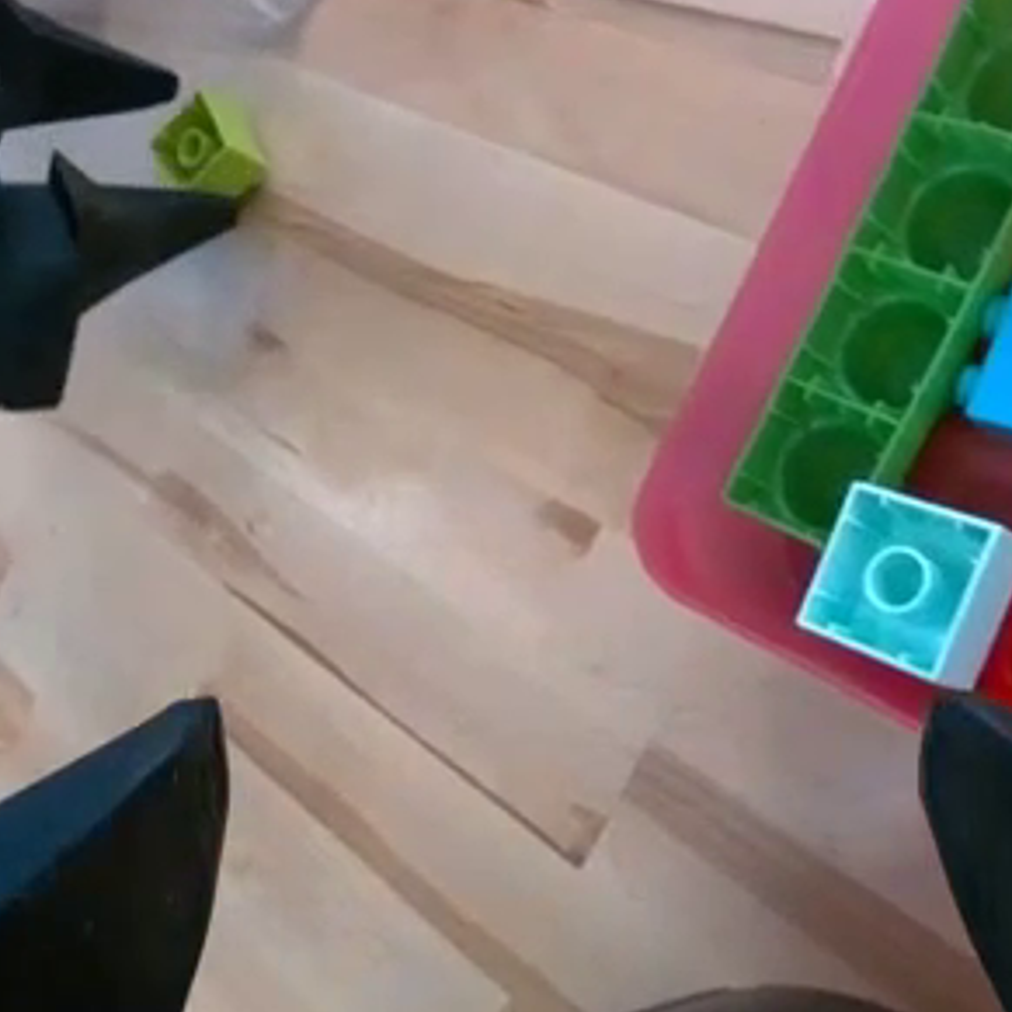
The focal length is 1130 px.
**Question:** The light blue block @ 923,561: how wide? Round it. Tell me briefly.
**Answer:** My estimate is 4 cm.

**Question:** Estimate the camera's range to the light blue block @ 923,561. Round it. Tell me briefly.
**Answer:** 22 cm.

